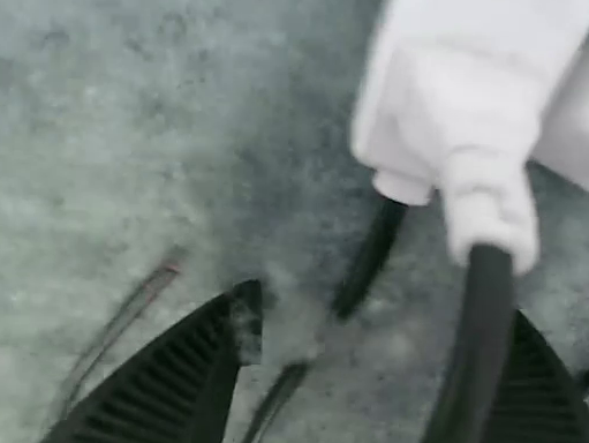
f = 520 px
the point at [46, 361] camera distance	4.8 inches.
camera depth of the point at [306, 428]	5.0 inches.
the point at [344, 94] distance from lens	4.0 inches.
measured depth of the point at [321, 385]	4.8 inches.
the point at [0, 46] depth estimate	3.9 inches.
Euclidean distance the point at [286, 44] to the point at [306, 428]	3.5 inches.
